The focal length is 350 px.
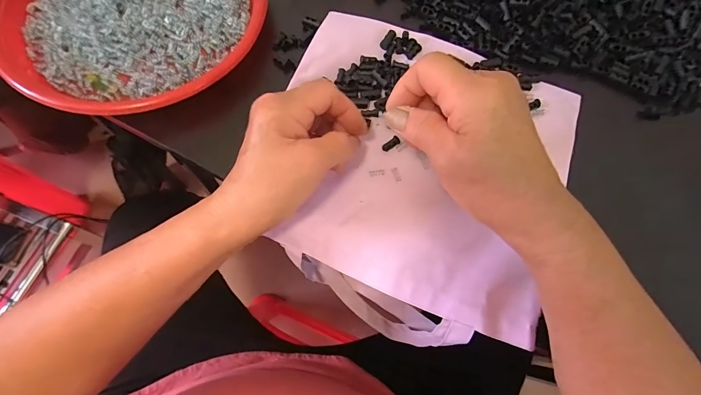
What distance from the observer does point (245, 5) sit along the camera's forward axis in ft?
1.14

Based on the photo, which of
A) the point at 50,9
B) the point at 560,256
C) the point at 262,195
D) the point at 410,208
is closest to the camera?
the point at 560,256

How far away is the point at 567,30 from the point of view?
335mm

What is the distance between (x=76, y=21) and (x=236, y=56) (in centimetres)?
15.4

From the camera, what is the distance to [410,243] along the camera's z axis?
28.2 centimetres

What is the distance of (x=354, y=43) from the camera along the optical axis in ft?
1.10

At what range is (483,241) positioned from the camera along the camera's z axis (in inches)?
10.69

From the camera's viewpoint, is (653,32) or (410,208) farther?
(653,32)

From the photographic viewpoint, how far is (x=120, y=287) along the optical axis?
0.23 metres

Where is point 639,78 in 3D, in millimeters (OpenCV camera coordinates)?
(279, -115, 339)

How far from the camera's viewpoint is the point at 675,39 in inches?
13.20

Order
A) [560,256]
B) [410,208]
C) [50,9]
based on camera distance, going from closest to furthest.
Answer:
[560,256] < [410,208] < [50,9]

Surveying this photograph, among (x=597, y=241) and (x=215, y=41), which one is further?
(x=215, y=41)

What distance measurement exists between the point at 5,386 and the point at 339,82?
0.32m

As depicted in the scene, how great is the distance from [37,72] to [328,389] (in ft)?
1.28

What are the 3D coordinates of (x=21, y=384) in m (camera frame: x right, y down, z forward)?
(-0.209, 0.118, 0.222)

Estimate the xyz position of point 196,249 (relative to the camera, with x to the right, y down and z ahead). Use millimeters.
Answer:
(-101, 34, 230)

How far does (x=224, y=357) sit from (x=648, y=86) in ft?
1.74

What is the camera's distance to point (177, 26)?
13.08 inches

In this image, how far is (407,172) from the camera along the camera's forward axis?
0.30 metres

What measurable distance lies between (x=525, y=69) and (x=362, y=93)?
0.531ft

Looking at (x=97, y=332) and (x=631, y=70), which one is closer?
(x=97, y=332)
